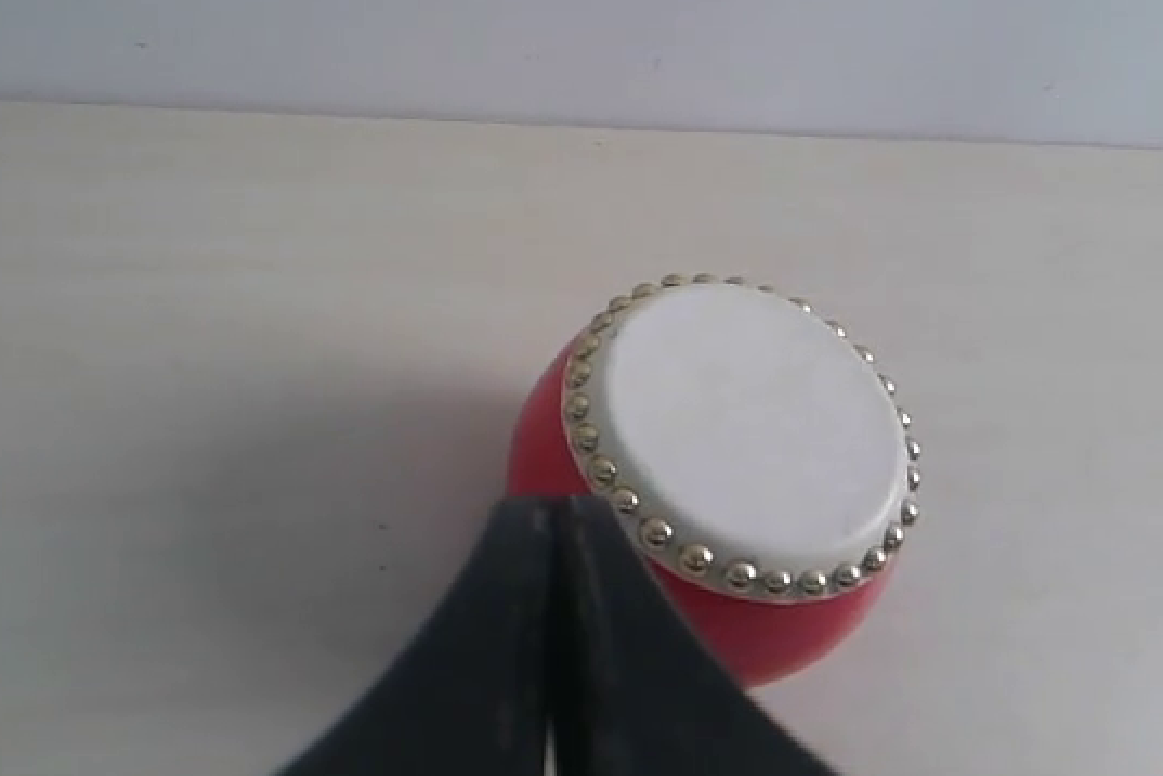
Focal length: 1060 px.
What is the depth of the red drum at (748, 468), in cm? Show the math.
Physical size ≈ 12.6 cm
Edge pixels: (582, 333), (884, 579)
Size in pixels = √((884 - 582)² + (579 - 333)²) = 390 px
Depth = focal length · physical size / size in pixels = 1060 · 12.6 / 390 = 34.2 cm
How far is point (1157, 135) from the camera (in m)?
0.710
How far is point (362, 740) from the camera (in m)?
0.071
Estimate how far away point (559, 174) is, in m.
0.570
